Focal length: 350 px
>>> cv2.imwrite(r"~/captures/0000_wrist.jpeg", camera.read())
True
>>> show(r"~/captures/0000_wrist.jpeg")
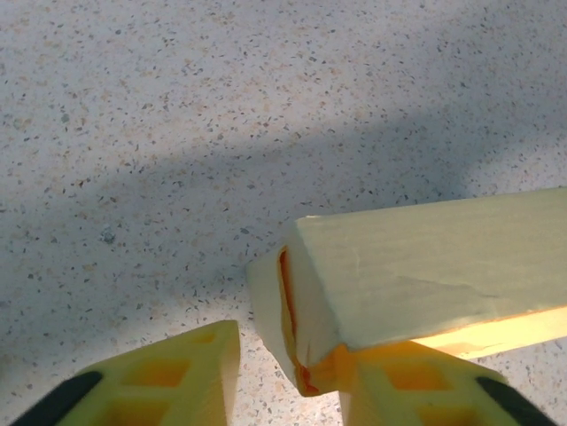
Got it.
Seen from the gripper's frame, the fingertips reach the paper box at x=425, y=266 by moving 4 cm right, 2 cm up and 1 cm forward.
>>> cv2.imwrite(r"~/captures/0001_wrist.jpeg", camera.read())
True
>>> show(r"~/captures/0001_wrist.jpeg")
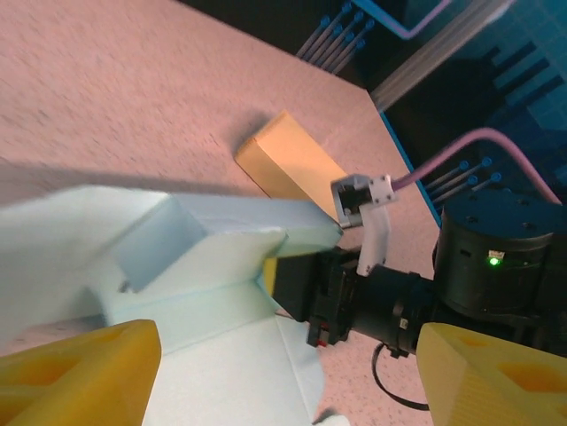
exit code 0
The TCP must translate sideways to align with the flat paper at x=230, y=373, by 5 cm left.
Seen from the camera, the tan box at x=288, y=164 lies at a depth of 41 cm.
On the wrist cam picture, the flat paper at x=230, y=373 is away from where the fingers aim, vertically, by 17 cm down.
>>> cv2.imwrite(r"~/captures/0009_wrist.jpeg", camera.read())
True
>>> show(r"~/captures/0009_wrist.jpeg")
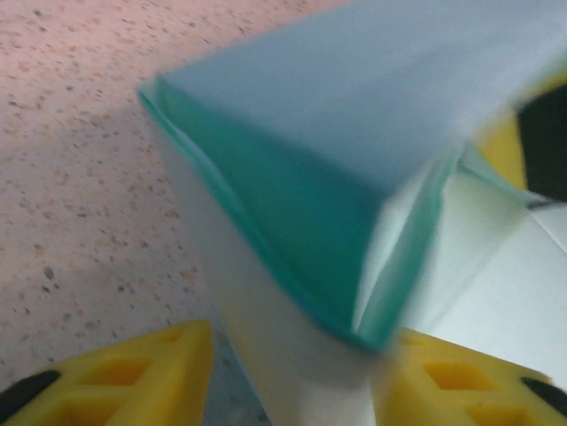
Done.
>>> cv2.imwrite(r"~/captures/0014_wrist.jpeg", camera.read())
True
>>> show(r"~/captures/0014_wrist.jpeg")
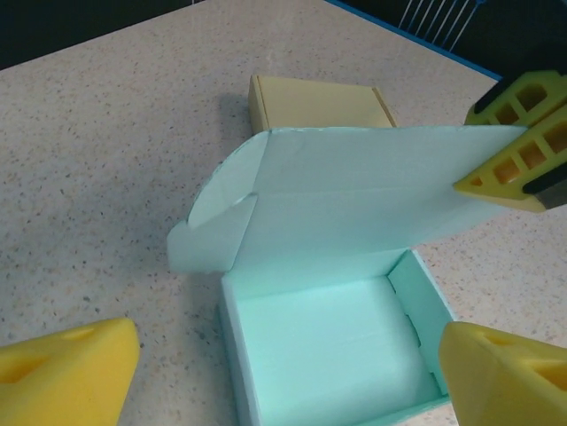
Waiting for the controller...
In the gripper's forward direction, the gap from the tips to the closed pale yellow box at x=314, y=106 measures 31 cm.
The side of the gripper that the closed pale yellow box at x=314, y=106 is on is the right.
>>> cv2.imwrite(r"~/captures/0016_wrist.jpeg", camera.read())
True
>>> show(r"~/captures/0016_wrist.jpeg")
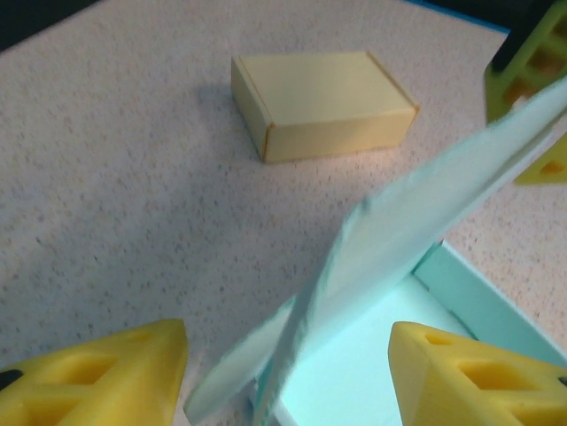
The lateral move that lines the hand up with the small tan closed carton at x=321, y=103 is 3 cm right.
